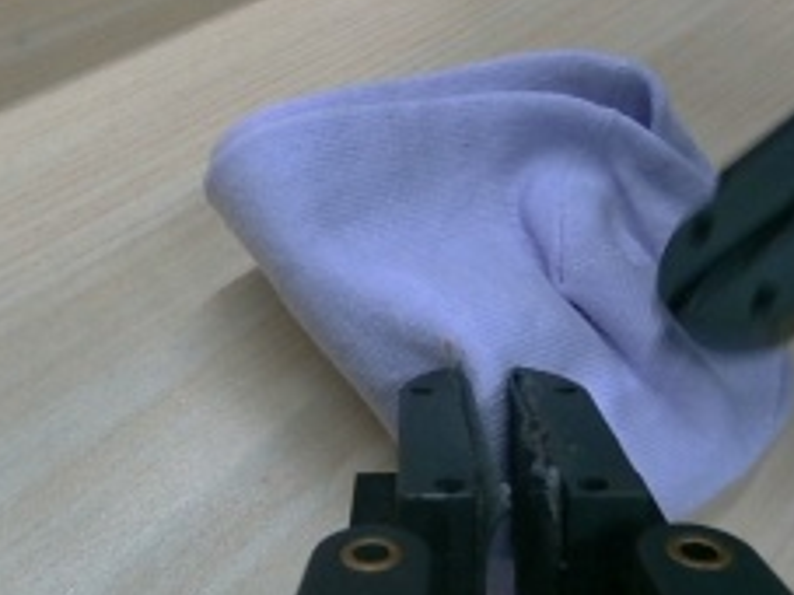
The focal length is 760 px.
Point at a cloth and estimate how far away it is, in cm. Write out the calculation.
Pixel: (456, 204)
Edge pixels: (392, 81), (697, 504)
Apparent span = sqrt((697 - 392)^2 + (504 - 81)^2) = 521 px
Real span ≈ 8.3 cm
Depth = focal length * real span / apparent span = 760 * 8.3 / 521 = 12.1 cm
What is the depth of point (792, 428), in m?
0.154
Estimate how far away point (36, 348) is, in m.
0.125
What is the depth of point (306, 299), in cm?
10.5
